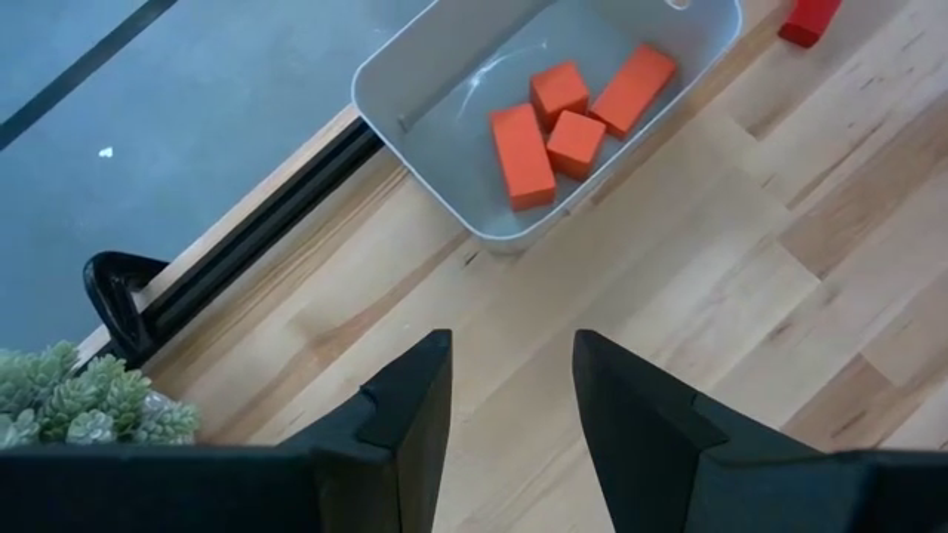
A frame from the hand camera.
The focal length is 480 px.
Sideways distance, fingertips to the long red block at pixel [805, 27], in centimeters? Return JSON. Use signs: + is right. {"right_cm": 21.0}
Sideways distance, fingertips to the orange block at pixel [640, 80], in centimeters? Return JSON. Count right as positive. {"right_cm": 9.8}
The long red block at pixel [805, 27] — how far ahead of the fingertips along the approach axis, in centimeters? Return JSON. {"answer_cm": 26.1}
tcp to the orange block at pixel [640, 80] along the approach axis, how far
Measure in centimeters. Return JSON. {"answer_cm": 24.8}
